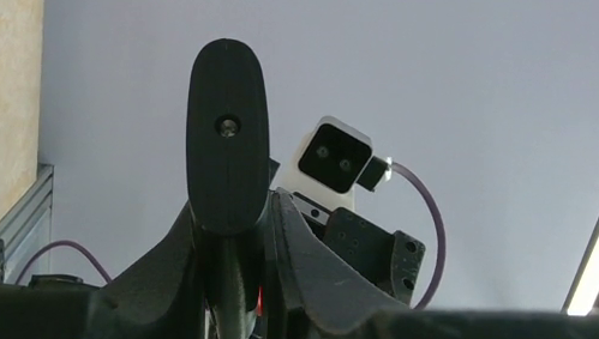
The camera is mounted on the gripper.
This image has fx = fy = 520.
Work out how far pixel (108, 7) is from the camera's viewpoint. I need it in cm.
72.5 centimetres

Tell me the distance from the viewpoint to pixel (155, 80). I need it in cm.
77.5 centimetres

Is pixel (235, 13) at less than 200 centimetres from the camera?
Yep

Pixel (155, 80) is how far from pixel (235, 13) (cm)?
16.1 centimetres

Let me know how far beyond pixel (409, 277) pixel (552, 8) sits along the viewing direction. I need it in cm.
48.3 centimetres

Find the depth of pixel (12, 244). I need it in cm.
67.8 centimetres

Along the viewing direction, how far away is pixel (369, 23) (cm)?
78.2 centimetres

From pixel (369, 23), how far is pixel (12, 244) (cm)?
60.3 centimetres

